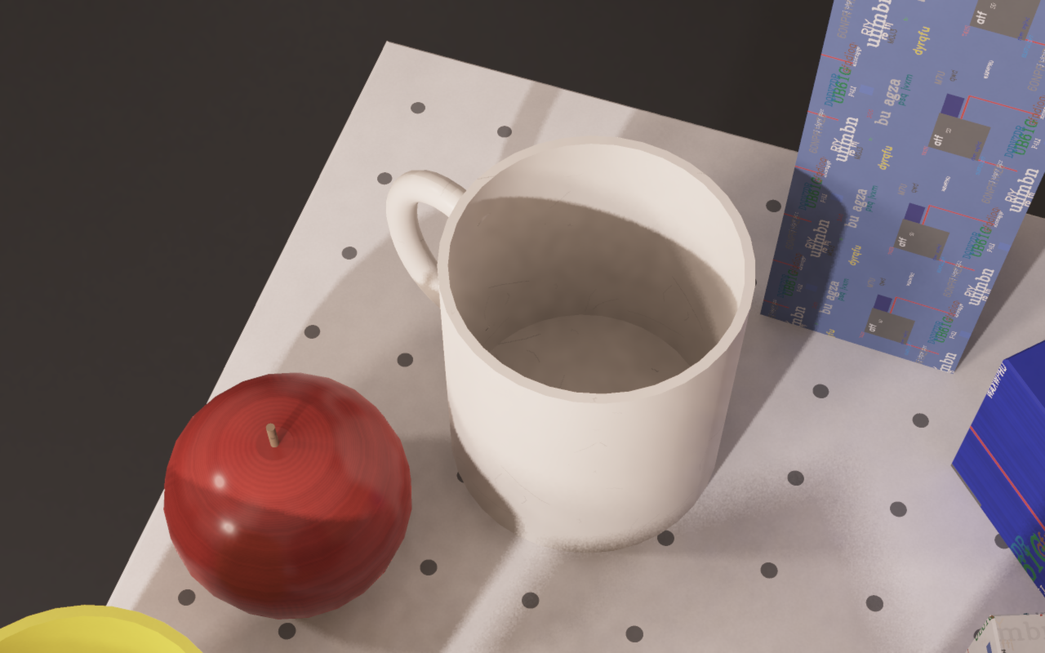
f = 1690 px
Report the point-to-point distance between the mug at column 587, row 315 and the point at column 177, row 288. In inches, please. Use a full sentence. The estimated distance from the point at column 177, row 288 to the mug at column 587, row 315 is 31.0 in.
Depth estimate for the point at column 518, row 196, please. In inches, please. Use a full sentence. The range from the camera to the point at column 518, row 196 is 20.2 in.
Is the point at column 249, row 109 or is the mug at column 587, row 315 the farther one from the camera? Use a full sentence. Of the point at column 249, row 109 and the mug at column 587, row 315, the camera is farther from the point at column 249, row 109.
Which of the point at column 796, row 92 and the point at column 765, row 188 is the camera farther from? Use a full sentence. Between the point at column 765, row 188 and the point at column 796, row 92, the one that lies farther from the camera is the point at column 796, row 92.
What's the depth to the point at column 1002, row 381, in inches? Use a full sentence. The distance between the camera and the point at column 1002, row 381 comes out to 19.8 in.
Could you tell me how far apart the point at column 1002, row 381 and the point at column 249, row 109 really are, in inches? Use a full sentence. The point at column 1002, row 381 and the point at column 249, row 109 are 39.1 in apart.
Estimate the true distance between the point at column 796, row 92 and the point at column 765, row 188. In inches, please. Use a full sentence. The point at column 796, row 92 and the point at column 765, row 188 are 32.4 in apart.
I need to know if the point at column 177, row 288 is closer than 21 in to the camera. no
